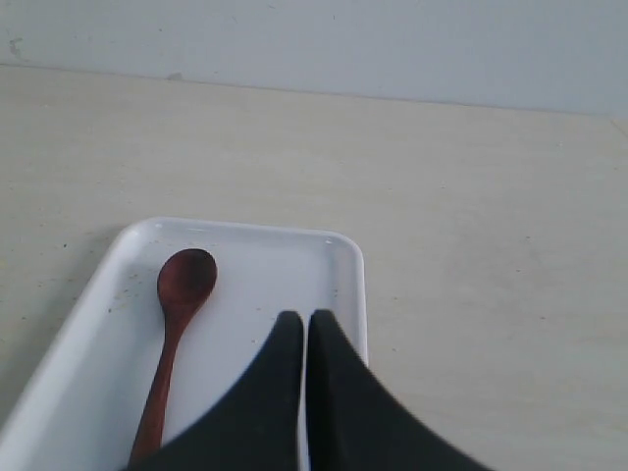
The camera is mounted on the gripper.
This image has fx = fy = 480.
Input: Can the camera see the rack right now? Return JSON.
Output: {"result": false}
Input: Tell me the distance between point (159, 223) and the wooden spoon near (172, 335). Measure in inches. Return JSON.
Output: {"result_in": 5.1}
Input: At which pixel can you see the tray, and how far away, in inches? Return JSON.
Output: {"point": [256, 266], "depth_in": 15.4}
